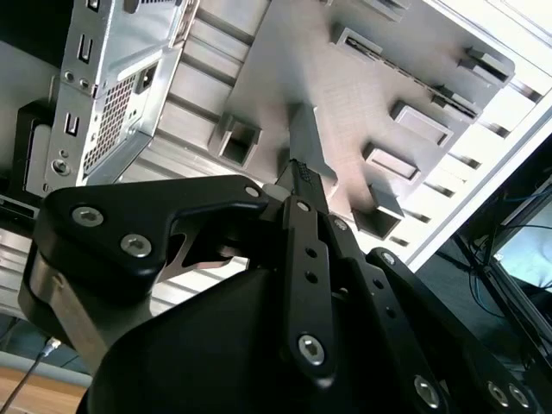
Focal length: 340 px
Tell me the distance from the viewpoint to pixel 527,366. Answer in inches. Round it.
It's about 74 inches away.
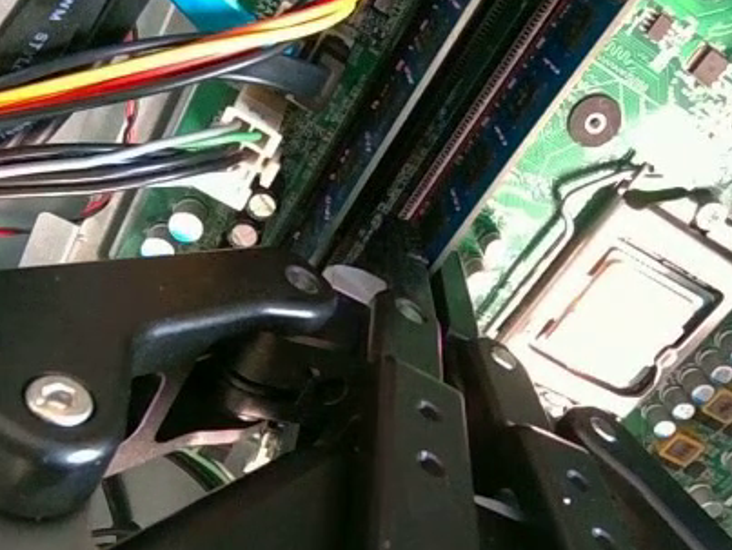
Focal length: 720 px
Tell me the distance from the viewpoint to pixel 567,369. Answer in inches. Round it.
It's about 8 inches away.
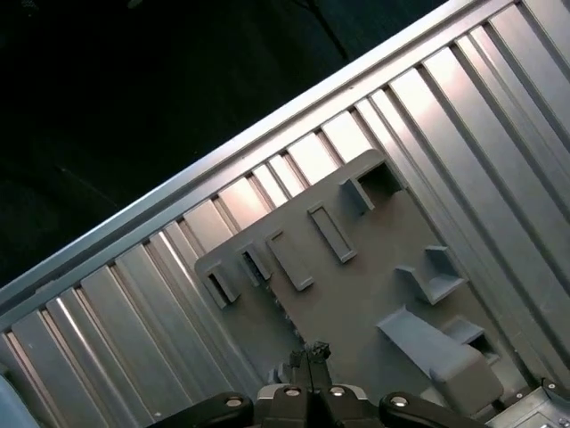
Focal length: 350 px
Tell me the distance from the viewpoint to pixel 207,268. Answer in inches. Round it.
It's about 13 inches away.
